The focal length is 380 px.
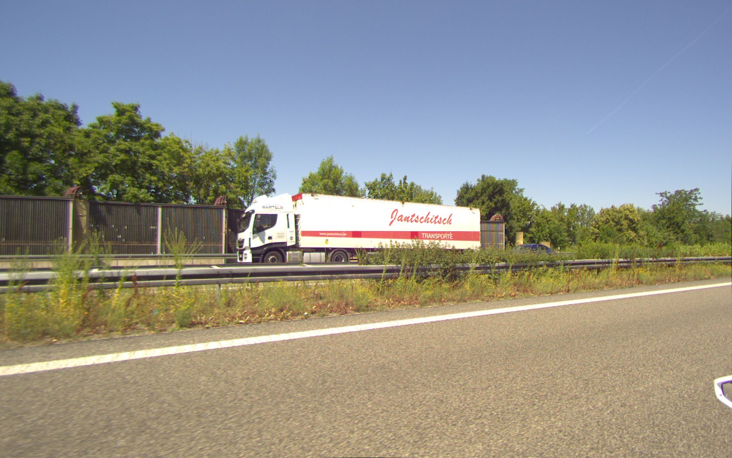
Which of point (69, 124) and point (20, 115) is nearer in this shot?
point (20, 115)

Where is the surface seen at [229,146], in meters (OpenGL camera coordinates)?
(-10.68, 6.28, -28.76)

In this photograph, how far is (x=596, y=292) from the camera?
33.2ft

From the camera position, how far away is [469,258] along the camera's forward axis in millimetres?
10457

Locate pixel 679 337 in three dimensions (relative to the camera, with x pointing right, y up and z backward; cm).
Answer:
(477, -156, -576)

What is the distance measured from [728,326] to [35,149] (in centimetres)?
3091

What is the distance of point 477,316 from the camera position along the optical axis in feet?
22.4

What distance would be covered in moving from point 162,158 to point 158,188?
2139 mm

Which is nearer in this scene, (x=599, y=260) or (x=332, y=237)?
(x=599, y=260)

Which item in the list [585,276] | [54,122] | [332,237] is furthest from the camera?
[54,122]

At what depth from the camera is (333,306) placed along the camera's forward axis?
285 inches

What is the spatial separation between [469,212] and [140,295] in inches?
916

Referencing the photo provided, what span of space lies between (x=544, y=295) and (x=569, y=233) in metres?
52.2

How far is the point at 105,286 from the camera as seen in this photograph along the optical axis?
20.8 ft

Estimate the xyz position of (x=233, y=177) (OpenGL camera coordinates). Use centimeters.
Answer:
(-1038, 398, -2886)

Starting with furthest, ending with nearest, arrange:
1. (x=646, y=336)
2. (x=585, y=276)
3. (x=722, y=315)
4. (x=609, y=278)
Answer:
1. (x=609, y=278)
2. (x=585, y=276)
3. (x=722, y=315)
4. (x=646, y=336)

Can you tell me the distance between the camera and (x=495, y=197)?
4434cm

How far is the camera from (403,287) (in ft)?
27.5

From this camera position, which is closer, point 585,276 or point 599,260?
point 585,276

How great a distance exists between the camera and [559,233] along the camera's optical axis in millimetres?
48672

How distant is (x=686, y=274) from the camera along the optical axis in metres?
15.4

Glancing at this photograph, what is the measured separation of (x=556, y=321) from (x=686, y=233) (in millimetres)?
85978

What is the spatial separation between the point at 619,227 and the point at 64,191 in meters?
70.0
